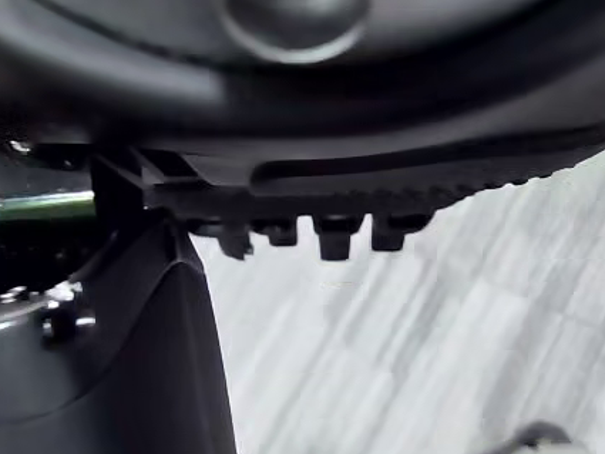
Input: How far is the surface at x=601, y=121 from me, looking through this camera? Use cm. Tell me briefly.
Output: The distance between the lens and the surface at x=601, y=121 is 6.4 centimeters.
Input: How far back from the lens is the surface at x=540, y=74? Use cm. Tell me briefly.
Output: The camera is separated from the surface at x=540, y=74 by 5.4 centimeters.
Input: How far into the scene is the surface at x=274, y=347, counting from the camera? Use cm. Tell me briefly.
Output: Measured from the camera, the surface at x=274, y=347 is 63.9 centimeters away.
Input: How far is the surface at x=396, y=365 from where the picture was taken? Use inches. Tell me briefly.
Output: Measured from the camera, the surface at x=396, y=365 is 23.6 inches away.
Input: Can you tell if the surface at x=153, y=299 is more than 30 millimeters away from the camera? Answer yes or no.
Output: Yes.
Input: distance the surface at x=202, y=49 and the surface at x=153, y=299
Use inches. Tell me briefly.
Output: distance from the surface at x=202, y=49 to the surface at x=153, y=299 is roughly 1.3 inches
